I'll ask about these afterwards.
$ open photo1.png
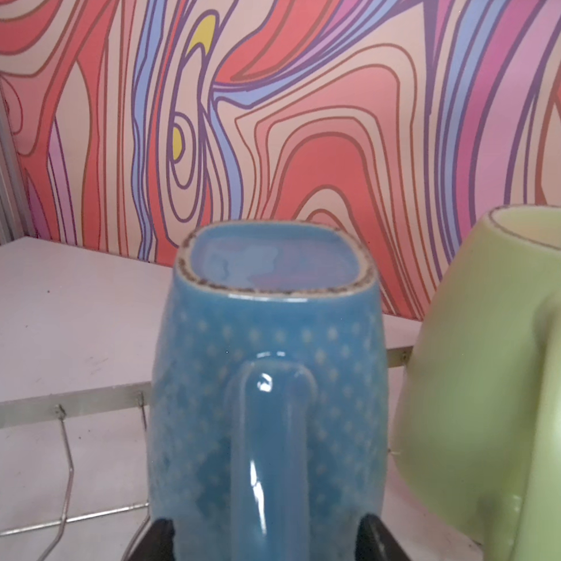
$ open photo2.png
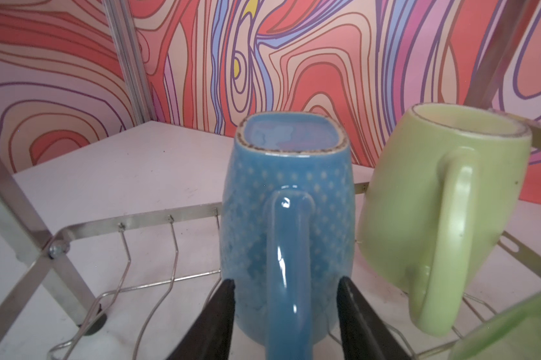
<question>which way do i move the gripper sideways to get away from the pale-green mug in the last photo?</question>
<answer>left</answer>
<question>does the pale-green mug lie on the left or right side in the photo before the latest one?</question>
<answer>right</answer>
